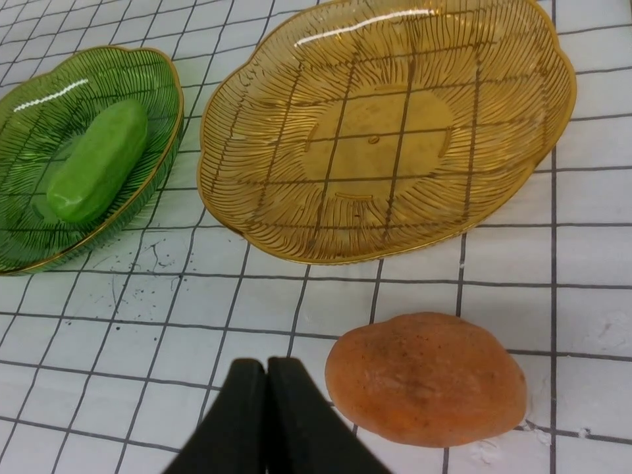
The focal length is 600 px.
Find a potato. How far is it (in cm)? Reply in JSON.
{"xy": [425, 379], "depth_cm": 26.6}
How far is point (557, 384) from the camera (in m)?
0.298
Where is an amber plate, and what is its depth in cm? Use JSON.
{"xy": [387, 119], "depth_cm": 43.7}
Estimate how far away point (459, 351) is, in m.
0.265
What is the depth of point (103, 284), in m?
0.462
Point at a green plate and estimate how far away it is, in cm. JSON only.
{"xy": [0, 232], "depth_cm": 53.8}
